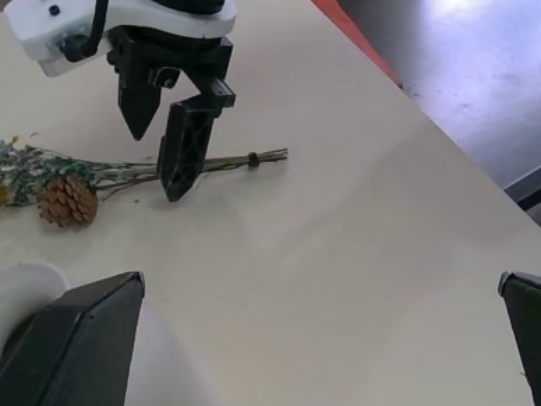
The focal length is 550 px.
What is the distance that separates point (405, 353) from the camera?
278 mm

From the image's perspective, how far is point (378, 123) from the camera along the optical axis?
1.248ft

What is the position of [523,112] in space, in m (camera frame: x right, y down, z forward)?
(0.563, -0.201, 1.239)

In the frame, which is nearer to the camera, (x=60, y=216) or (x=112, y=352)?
(x=112, y=352)

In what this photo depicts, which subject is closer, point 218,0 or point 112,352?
point 112,352

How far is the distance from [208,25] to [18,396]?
271 mm

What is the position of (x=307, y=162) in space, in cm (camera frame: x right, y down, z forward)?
(2.5, -2.6, 37.2)

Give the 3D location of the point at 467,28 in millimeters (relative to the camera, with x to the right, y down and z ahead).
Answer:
(508, -447, 1448)

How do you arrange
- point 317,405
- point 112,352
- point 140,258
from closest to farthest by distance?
1. point 112,352
2. point 317,405
3. point 140,258

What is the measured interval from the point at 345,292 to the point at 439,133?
131 millimetres

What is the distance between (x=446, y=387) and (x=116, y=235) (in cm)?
22.8

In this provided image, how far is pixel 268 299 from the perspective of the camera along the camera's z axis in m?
0.314

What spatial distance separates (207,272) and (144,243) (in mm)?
53

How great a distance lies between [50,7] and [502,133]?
3.664 feet

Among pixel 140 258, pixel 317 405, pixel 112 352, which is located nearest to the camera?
pixel 112 352

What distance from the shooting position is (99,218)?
0.380 metres

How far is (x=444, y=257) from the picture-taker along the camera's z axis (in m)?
0.307

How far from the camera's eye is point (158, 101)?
1.133 feet

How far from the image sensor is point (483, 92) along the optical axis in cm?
129.9

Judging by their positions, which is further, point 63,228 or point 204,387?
point 63,228

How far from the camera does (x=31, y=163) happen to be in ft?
1.252

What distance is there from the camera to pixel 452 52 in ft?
4.607

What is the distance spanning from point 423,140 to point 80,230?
0.238 m
